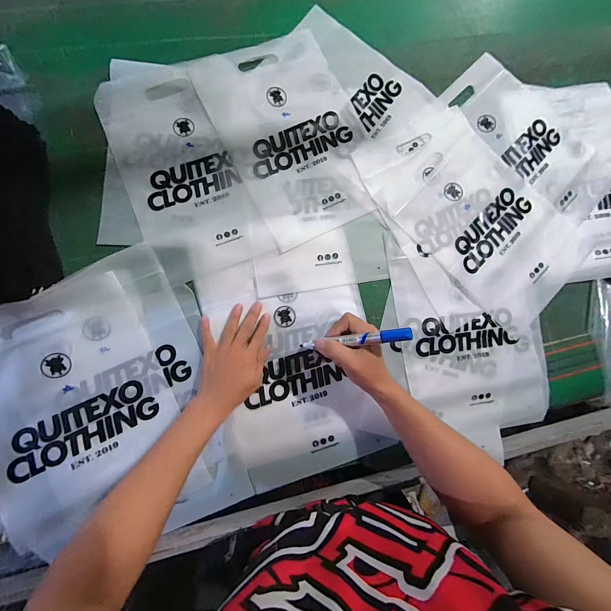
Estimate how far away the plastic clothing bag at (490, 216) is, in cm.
54.4
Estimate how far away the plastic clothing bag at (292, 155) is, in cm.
53.0
